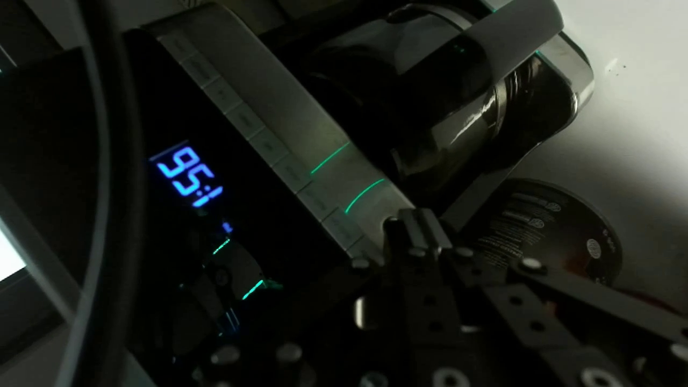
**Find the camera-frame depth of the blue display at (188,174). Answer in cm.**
16.1 centimeters from the camera.

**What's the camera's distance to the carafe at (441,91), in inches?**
Maybe 7.6 inches.

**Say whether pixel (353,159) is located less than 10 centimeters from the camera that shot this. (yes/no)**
No

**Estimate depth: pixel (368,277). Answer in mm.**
About 114 millimeters from the camera.

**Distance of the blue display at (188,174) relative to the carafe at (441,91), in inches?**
Looks like 4.9 inches.

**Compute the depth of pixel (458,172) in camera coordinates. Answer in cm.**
Approximately 30.2 centimeters.

